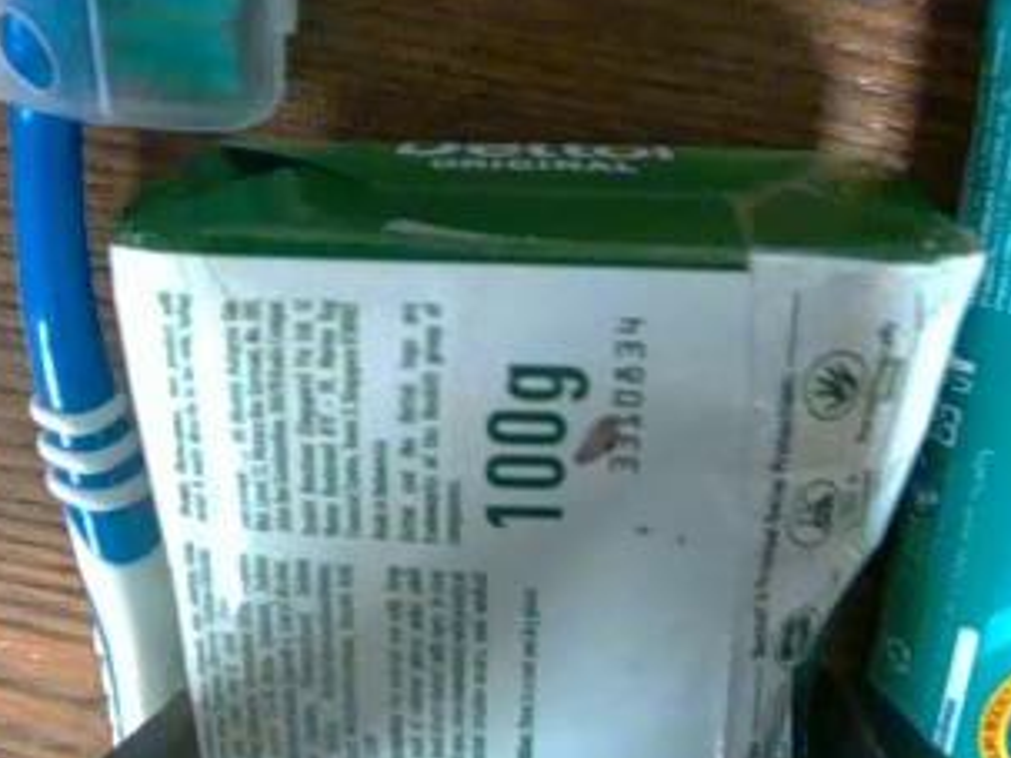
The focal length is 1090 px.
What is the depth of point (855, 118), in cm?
9.1
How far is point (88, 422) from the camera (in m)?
0.088
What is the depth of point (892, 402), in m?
0.066
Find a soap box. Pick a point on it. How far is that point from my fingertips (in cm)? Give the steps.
Where the fingertips would meet: at (475, 748), depth ≈ 9.5 cm
Soap box: at (535, 372), depth ≈ 6.4 cm
Forward = object depth - fingertip depth = 6.4 - 9.5 = -3.1 cm
Right of the fingertips ≈ 0.4 cm
Down from the fingertips ≈ -3.4 cm
Straight-line distance = sqrt(forward^2 + right^2 + down^2) = sqrt((-3.1)^2 + 0.4^2 + (-3.4)^2) = 4.6 cm
